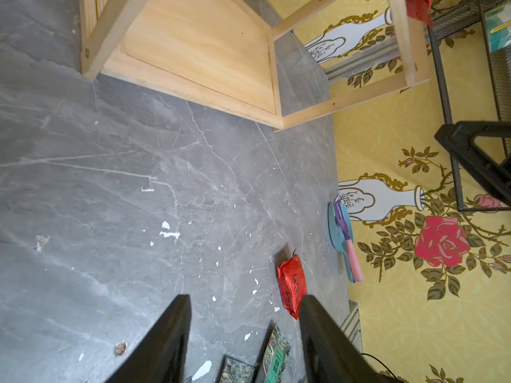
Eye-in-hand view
**Question:** Which direction in the picture, right or left, would the red sachet at (x=290, y=272) travel if it were pushed directly away from the gripper?
**Answer:** right

**Question:** Which way should the gripper move sideways to back away from the red sachet at (x=290, y=272), left or right, from the camera's view?
**Answer:** left

